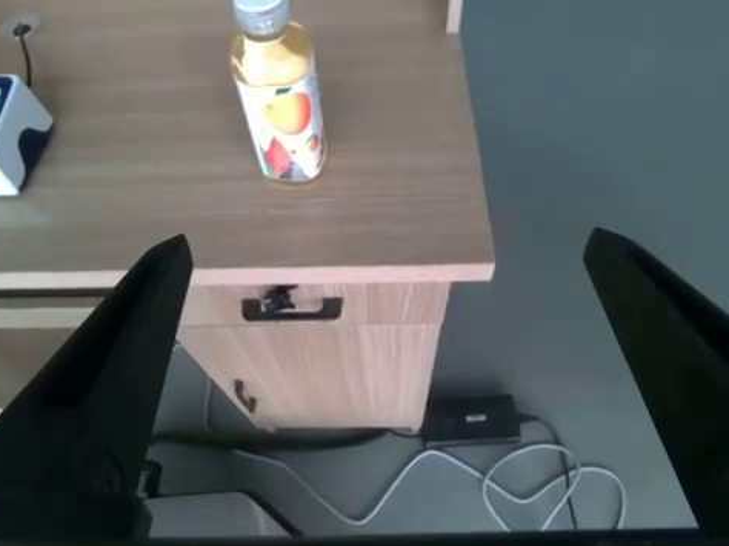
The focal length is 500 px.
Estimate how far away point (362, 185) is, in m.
0.490
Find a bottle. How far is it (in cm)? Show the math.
Position in the image: (274, 69)
Endpoints: (240, 95), (316, 85)
Apparent span = √((316 − 240)² + (95 − 85)²) = 77 px
Physical span ≈ 6.1 cm
Distance from the camera = focal length × physical span ÷ apparent span = 500 × 6.1 ÷ 77 = 39.6 cm
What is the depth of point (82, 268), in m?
0.460
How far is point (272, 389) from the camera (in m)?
0.796
